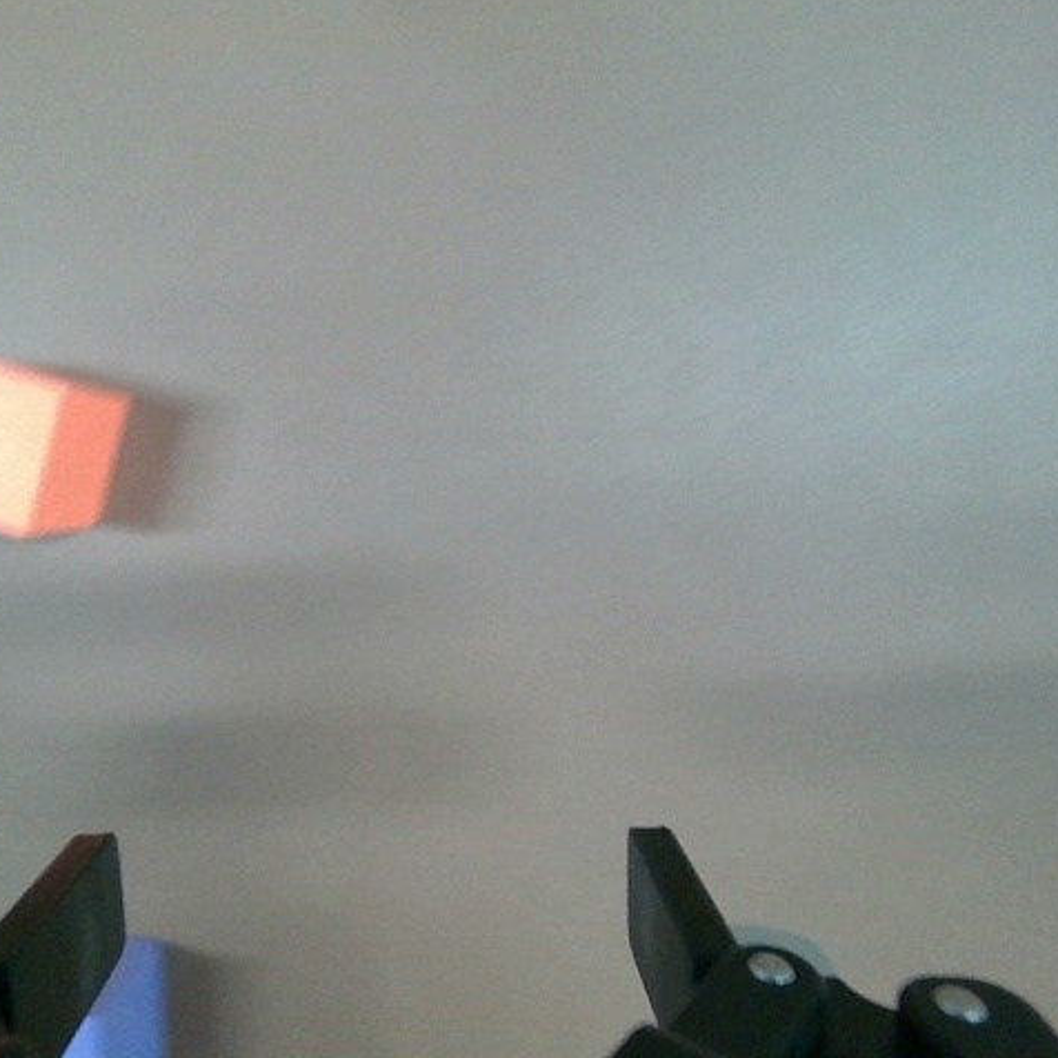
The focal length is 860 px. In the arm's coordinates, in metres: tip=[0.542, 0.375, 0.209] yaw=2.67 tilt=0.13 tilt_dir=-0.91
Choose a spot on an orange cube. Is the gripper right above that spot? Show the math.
Orange cube: pixel (1, 445)
Going straight down, the gripper lands at: (463, 634)
Error right in the image ≈ -0.170 m
Error up in the image ≈ 0.084 m
Image right, in the arm's axes = (cos(yaw), sin(yaw)) = (cos(2.67), sin(2.67)) = (-0.891, 0.454)
Image up, in the arm's axes = (-sin(yaw), cos(yaw)) = (-0.454, -0.891)
Move = error right · image right + error up · image up = -0.170 · (-0.891, 0.454) + 0.084 · (-0.454, -0.891) = (0.113, -0.152) m
Target = tip + move = (0.542, 0.375) + (0.113, -0.152) = (0.655, 0.223) m
Distance to move = √(0.113² + (-0.152)²) = 0.189 m
Lined up (within 0.02 m)? 0.189 ≥ 0.02, so no
